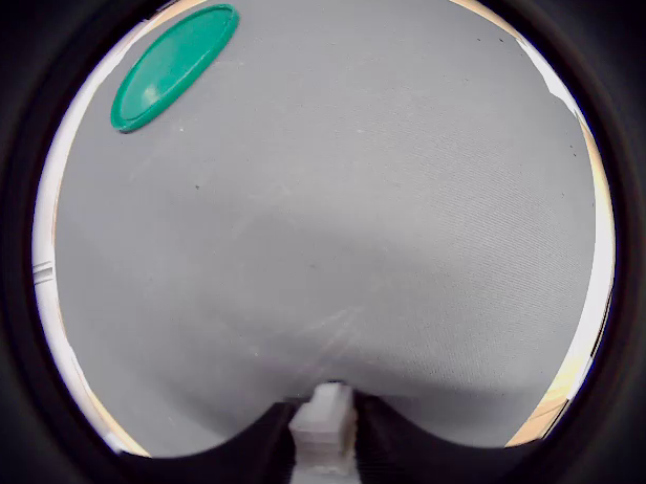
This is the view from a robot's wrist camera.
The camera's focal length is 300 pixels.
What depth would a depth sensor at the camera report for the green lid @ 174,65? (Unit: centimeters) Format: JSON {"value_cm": 8}
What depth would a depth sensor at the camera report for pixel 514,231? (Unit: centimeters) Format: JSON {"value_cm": 6}
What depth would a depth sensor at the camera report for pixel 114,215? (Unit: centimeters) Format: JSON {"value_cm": 9}
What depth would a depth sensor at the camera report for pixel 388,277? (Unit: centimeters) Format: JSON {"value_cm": 7}
